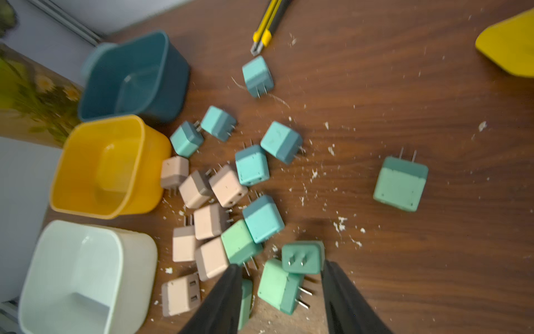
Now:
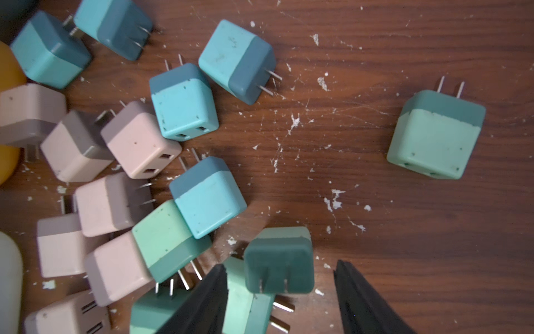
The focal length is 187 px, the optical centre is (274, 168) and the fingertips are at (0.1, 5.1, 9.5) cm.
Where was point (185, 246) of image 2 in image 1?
[249, 246]
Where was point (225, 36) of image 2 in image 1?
[274, 130]
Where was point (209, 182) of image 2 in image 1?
[263, 209]
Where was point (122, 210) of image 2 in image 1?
[216, 224]
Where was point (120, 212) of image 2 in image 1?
[215, 225]
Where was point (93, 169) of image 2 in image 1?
[201, 201]
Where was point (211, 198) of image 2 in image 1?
[264, 219]
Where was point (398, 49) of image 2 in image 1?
[378, 129]
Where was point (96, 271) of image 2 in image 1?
[201, 259]
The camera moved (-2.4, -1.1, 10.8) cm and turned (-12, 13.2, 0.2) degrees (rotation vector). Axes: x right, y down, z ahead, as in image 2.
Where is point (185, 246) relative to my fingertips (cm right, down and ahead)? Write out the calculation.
Match in image 1: (249, 246)
Lens distortion: small, but non-square pixels can throw off triangulation
Depth ≈ 14.2 cm
Right of the camera ≈ -6.9 cm
Down from the camera ≈ 5.5 cm
Offset = (right, down, depth) - fingertips = (-6.9, 5.5, 14.2) - (0.1, 5.1, 9.5) = (-7.0, 0.4, 4.7) cm
Would the fingertips close on that exact spot? no
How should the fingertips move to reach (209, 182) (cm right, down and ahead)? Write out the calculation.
Match in image 1: (263, 209)
Lens distortion: small, but non-square pixels can throw off triangulation
Depth ≈ 14.2 cm
Right of the camera = (x - centre x) × depth / focal length = (209 - 274) × 14.2 / 187 = -4.9 cm
Down from the camera = (y - centre y) × depth / focal length = (182 - 168) × 14.2 / 187 = 1.1 cm
Offset = (right, down, depth) - fingertips = (-4.9, 1.1, 14.2) - (0.1, 5.1, 9.5) = (-5.0, -4.0, 4.7) cm
Would the fingertips close on that exact spot? no
